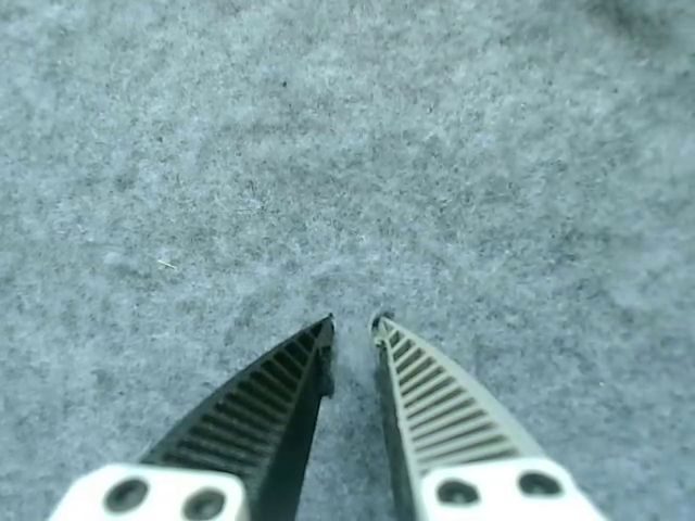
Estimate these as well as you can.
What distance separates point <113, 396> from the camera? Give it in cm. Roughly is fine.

The camera is 15 centimetres from point <113, 396>.

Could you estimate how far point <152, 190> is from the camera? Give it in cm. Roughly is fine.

Around 15 centimetres.

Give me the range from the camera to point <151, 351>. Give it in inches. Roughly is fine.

The depth is 6 inches.

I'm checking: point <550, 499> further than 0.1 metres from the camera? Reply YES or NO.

NO

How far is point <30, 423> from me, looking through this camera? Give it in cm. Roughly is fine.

Looks like 15 centimetres.

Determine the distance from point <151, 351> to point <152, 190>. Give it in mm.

Estimated: 49 millimetres.

